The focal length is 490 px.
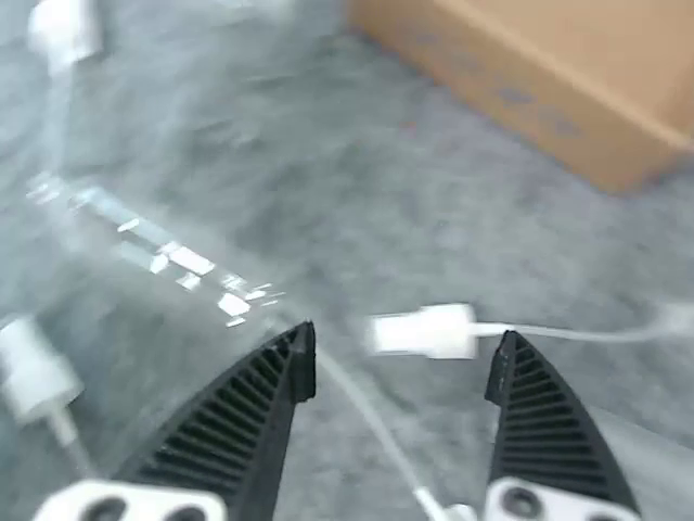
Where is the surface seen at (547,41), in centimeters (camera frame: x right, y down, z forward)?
(9.6, -11.1, 24.8)

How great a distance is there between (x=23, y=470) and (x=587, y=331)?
0.250 metres

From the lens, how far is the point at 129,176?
9.12 inches

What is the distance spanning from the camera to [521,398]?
0.337 feet

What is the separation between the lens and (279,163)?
0.231 meters

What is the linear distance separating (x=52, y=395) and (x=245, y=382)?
5.85 inches

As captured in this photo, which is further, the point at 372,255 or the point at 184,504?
the point at 372,255

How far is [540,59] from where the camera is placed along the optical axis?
192 millimetres

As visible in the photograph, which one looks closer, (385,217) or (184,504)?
(184,504)

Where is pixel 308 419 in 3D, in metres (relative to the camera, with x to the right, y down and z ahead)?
(-0.021, 0.067, 0.209)

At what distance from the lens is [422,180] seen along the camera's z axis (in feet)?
0.748

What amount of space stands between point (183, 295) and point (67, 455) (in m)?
0.082

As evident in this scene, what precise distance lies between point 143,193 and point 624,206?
0.222 m

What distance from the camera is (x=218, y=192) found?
0.229 metres

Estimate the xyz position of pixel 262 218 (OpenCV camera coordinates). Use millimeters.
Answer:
(-44, -20, 226)

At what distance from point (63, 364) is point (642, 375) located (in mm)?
252

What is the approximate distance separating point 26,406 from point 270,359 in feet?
0.499

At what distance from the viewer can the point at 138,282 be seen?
0.221 m

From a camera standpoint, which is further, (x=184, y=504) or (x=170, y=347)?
(x=170, y=347)

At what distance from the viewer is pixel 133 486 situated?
0.076 metres

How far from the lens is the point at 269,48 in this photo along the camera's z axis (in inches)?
9.59
